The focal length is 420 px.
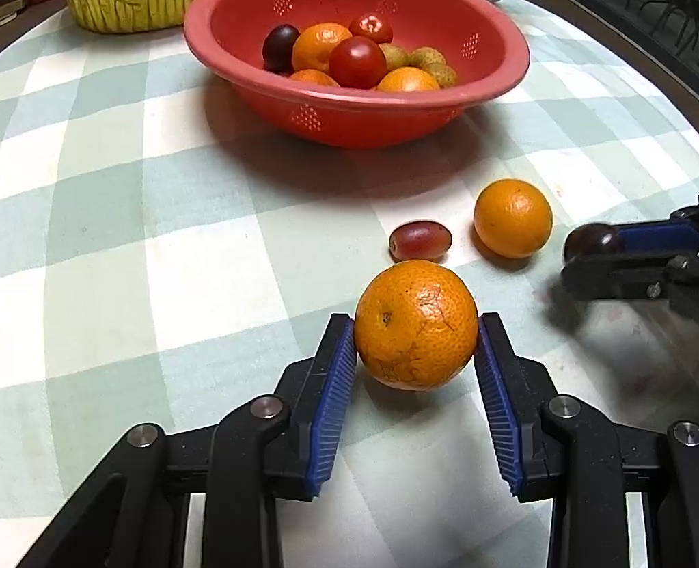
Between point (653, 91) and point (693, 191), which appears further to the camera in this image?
point (653, 91)

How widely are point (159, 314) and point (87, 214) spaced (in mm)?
71

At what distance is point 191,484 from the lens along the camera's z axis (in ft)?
0.244

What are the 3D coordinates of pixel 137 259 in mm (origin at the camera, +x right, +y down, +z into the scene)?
(-94, -8, 169)

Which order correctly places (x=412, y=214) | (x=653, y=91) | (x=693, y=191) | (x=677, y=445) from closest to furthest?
(x=677, y=445) < (x=412, y=214) < (x=693, y=191) < (x=653, y=91)

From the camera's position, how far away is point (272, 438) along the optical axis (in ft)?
0.266

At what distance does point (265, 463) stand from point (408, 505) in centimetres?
7.8

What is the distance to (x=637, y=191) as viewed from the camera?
230 mm

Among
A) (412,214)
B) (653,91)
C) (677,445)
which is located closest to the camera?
(677,445)

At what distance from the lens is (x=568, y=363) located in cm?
16.3

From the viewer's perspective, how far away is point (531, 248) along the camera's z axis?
17.1cm

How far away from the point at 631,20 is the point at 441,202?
2608 mm

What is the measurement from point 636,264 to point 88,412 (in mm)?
209

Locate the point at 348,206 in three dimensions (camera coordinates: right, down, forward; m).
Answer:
(-0.001, -0.036, 0.197)

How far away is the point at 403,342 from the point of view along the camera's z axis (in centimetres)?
10.9

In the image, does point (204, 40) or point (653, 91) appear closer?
point (204, 40)

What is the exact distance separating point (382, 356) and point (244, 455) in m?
0.050

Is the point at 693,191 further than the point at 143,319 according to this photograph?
Yes

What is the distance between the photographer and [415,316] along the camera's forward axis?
11.0 cm

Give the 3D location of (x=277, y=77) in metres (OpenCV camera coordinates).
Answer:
(-0.032, -0.082, 0.156)

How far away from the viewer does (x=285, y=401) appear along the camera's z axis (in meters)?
0.089

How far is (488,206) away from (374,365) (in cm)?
9.4

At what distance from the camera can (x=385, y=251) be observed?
186mm
